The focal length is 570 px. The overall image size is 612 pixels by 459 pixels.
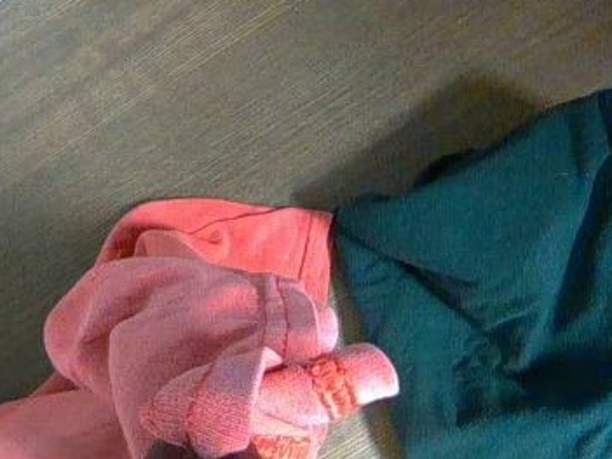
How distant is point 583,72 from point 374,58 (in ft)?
0.494

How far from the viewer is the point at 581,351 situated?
1.187 ft

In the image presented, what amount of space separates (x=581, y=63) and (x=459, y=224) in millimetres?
190

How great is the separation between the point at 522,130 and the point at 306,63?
16.5 cm

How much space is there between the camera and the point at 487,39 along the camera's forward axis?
461 millimetres

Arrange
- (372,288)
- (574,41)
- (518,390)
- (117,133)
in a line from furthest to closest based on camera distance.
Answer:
(574,41)
(117,133)
(372,288)
(518,390)

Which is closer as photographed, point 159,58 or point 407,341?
point 407,341

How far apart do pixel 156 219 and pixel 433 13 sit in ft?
0.869

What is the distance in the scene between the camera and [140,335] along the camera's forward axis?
13.0cm

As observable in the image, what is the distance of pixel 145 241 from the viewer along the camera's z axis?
0.397 m

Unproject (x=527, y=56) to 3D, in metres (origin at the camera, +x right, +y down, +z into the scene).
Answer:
(0.161, -0.128, 0.460)

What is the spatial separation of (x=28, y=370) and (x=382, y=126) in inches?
12.56

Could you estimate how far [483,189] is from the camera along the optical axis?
1.187 feet

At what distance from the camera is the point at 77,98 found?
42.8cm

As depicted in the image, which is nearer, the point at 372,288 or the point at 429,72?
the point at 372,288

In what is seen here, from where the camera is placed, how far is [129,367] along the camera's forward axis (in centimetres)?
12.5

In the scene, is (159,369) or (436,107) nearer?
(159,369)

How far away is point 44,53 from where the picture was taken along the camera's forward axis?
43.4 cm

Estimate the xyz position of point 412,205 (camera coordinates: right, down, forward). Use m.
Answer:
(0.063, -0.015, 0.367)

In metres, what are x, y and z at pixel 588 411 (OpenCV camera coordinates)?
(0.152, 0.100, 0.338)

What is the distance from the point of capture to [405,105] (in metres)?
0.445

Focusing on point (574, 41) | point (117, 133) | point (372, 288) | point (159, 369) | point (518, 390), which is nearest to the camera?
point (159, 369)

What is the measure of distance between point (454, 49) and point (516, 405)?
0.855 feet
